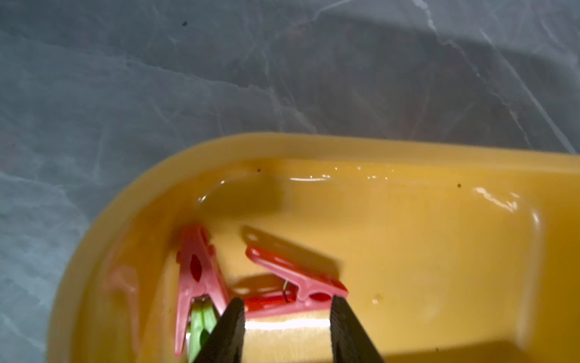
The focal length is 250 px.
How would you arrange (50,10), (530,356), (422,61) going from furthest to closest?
1. (530,356)
2. (422,61)
3. (50,10)

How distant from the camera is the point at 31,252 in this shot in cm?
11.4

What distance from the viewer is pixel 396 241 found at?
0.482 feet

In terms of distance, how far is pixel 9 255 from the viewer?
0.369 ft

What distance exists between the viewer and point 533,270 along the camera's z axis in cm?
16.5

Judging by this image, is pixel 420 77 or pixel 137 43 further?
pixel 420 77

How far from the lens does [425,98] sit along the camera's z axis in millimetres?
140

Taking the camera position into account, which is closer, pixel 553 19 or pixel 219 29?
pixel 219 29

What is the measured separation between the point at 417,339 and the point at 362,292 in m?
0.05

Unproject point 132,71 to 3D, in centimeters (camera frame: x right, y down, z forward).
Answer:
(-7.0, -4.6, 11.1)

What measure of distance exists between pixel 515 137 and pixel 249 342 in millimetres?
197

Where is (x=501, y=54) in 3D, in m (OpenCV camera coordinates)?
(0.128, -0.072, 0.147)

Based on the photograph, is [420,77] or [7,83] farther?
[420,77]

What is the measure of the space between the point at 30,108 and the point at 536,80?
10.70 inches

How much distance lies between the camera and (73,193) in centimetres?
11.4

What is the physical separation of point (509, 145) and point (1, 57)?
26.5cm

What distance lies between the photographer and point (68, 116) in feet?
0.36

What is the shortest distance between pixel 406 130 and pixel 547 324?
5.74 inches

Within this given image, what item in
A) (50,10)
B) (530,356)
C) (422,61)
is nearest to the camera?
(50,10)

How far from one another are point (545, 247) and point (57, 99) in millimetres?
275

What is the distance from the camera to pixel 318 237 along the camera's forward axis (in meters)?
0.14

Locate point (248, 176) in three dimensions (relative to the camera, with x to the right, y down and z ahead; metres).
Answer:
(-0.020, -0.002, 0.124)

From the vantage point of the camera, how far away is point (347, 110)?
132 mm
